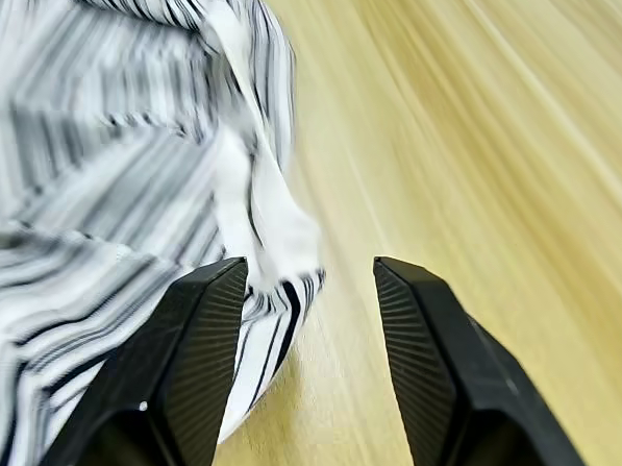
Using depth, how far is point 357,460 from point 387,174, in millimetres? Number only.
151
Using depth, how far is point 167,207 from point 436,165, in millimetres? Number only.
167
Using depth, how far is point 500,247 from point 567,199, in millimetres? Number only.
79
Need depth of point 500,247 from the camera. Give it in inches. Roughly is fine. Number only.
7
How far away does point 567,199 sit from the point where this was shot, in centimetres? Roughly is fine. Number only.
22
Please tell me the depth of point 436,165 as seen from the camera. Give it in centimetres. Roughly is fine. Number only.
21
